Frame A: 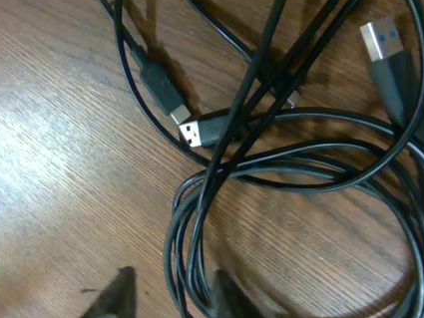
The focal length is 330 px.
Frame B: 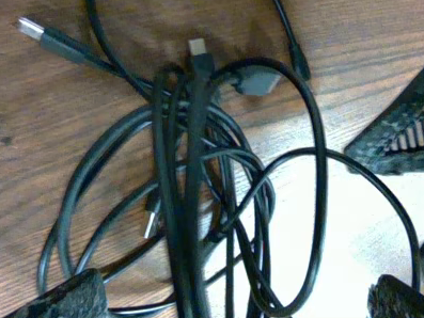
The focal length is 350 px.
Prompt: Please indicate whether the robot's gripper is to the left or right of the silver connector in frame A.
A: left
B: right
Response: A

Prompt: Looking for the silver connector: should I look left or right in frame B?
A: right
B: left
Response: B

